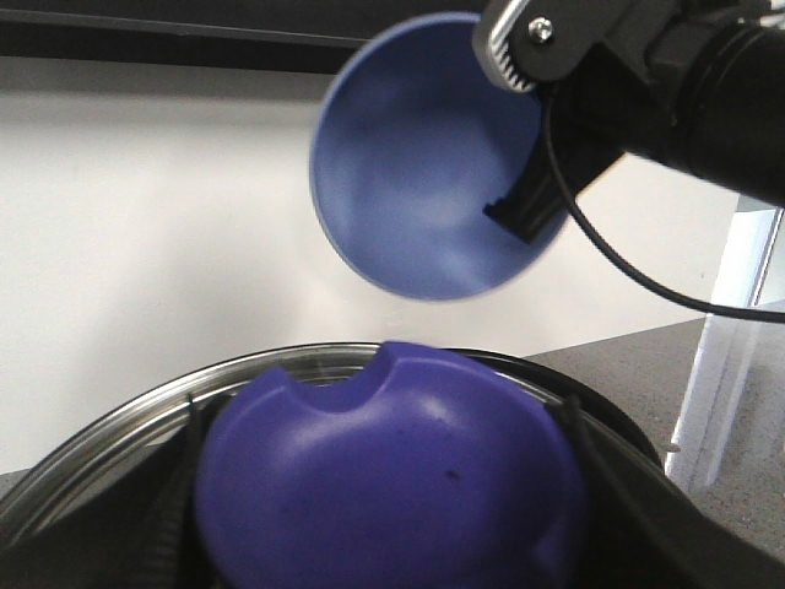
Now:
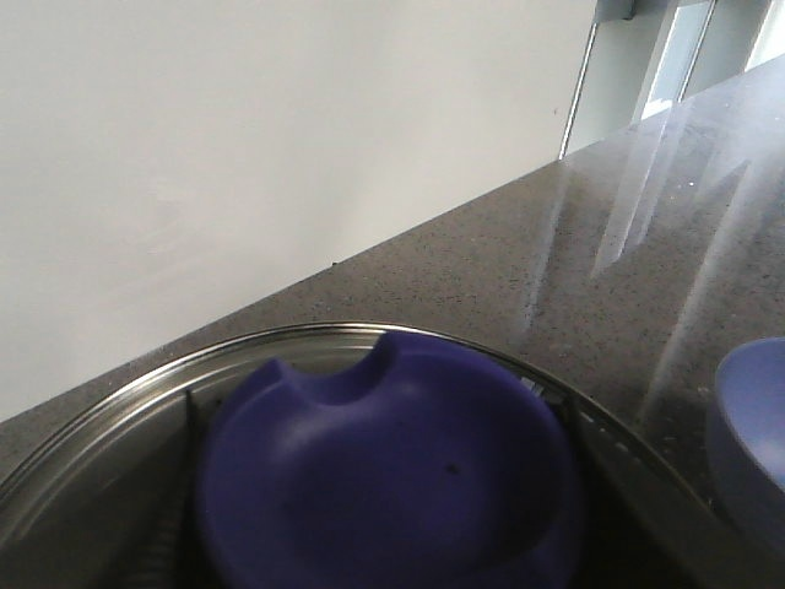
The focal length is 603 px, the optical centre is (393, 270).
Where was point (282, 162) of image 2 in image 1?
hidden
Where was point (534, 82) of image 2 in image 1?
[679, 251]
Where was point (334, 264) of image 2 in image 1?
hidden
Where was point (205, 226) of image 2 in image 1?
[422, 316]
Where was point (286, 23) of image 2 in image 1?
hidden
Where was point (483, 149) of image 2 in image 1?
[631, 296]
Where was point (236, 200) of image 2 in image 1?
[442, 303]
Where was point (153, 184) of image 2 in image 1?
hidden
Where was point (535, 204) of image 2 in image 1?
[676, 346]
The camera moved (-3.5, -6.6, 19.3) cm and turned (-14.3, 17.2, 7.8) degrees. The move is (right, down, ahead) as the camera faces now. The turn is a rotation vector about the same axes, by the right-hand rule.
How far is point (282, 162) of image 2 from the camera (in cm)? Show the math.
Same point in image 1: hidden, so can't triangulate
Depth ≈ 39.5 cm
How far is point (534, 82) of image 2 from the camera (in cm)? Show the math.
Same point in image 1: (679, 251)
Lens distortion: small
With the camera's turn undone = (679, 251) rotated by (14.3, -17.2, -7.8) degrees = (472, 78)
Shift in x = 472 − 534 = -62 px
Pixels from centre = 472 − 393 = 79 px
Depth = (focal length × move right − pixels from centre × move ahead) ÷ shift = (603 × (-3.5) − 79 × 19.3) ÷ (-62) = (-2110.5 − 1524.7) ÷ (-62) = -3635.2 ÷ (-62) = 58.6 cm
